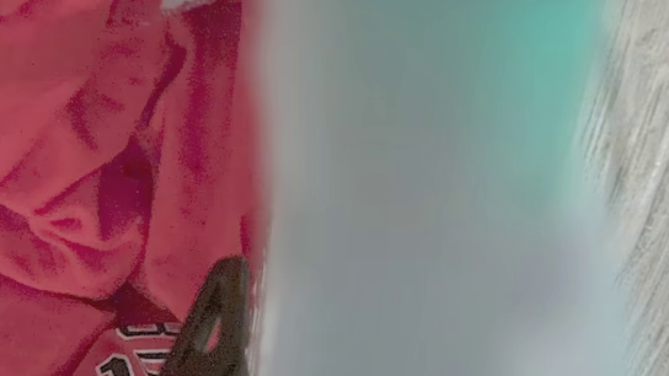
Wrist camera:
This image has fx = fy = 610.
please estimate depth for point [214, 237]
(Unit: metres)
0.176
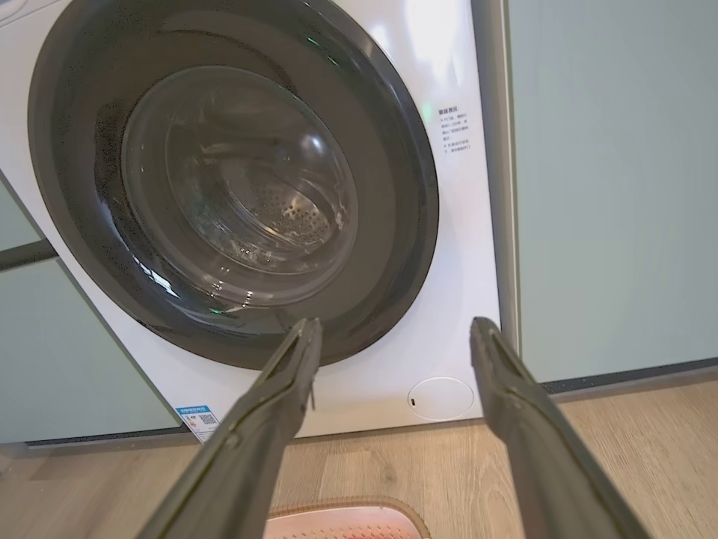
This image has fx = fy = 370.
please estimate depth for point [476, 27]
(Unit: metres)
0.378
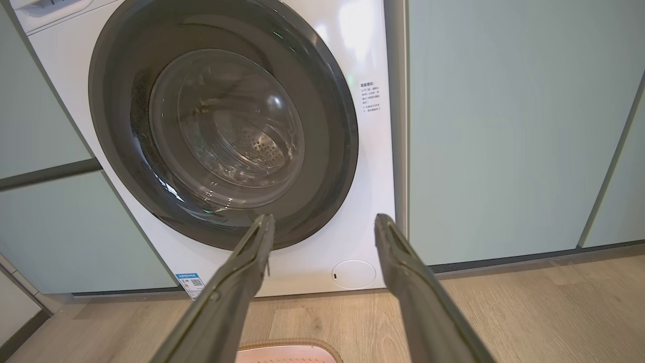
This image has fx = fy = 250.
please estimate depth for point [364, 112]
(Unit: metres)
0.444
